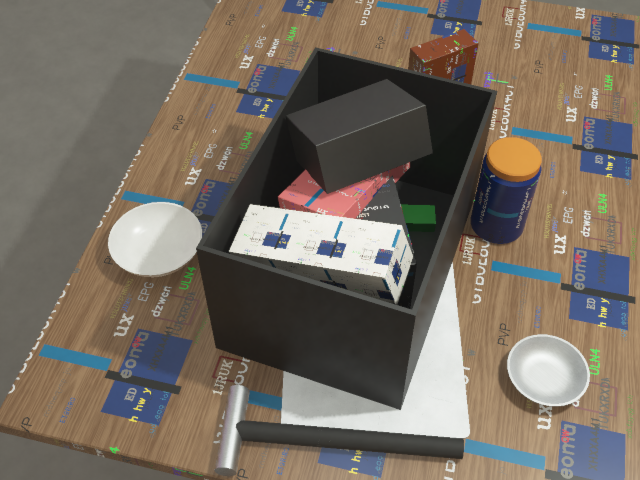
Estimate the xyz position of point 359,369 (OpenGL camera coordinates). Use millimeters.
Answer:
(48, -159, -1015)

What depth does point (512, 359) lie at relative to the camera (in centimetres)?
108.4

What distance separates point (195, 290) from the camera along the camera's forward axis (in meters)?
1.176

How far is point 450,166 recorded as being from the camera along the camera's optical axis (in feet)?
4.041

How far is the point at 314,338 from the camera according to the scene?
3.273 feet

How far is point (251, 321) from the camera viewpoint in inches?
40.25

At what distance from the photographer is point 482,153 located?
3.817ft

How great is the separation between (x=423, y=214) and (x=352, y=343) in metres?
0.321

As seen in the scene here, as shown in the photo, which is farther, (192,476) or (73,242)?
(73,242)

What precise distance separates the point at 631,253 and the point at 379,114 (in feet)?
1.502

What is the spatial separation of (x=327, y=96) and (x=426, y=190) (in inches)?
8.47

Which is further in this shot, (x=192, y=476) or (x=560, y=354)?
(x=560, y=354)

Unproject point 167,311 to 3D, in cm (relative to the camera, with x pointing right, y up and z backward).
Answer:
(-21.2, -10.0, -115.4)

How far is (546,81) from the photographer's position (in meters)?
1.448

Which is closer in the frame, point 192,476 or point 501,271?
point 192,476

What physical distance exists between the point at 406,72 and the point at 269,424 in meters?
0.501

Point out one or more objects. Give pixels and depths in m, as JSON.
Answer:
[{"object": "bowl", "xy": [155, 239], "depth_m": 1.228}, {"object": "box", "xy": [359, 135], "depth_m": 1.014}]

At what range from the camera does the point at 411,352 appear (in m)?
0.962
